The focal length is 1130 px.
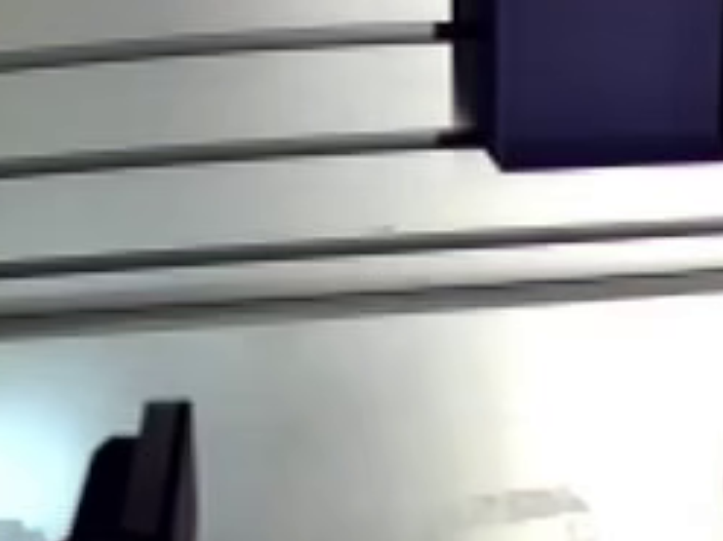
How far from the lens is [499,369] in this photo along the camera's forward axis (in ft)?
1.804

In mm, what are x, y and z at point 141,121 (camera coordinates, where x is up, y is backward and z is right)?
(67, -491, -97)

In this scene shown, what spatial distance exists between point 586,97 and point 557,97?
0.014 m

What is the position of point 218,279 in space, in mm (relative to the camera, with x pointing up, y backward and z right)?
(-4, -525, -67)

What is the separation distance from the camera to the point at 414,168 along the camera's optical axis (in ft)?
1.684

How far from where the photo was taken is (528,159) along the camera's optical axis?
1.636 ft

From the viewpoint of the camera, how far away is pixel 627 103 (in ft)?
1.660

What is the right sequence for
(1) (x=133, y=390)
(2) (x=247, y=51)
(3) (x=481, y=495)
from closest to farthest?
(2) (x=247, y=51), (1) (x=133, y=390), (3) (x=481, y=495)

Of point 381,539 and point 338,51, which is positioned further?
point 381,539

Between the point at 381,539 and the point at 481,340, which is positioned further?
the point at 381,539

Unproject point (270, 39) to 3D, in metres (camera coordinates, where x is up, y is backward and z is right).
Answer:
(0.102, -0.488, -0.039)

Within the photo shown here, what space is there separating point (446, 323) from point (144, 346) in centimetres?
14.3

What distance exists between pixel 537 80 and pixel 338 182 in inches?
4.01

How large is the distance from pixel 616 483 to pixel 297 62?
28.1 centimetres

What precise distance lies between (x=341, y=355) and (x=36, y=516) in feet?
0.585

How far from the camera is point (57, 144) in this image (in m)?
0.490

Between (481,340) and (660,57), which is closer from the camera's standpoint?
(660,57)

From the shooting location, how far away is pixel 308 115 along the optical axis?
498 mm

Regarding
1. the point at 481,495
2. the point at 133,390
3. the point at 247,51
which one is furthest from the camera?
the point at 481,495

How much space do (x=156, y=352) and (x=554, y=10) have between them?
0.241m

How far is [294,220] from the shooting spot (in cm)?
51.8

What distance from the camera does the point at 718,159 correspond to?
1.655 feet

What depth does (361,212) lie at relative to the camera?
0.519 meters
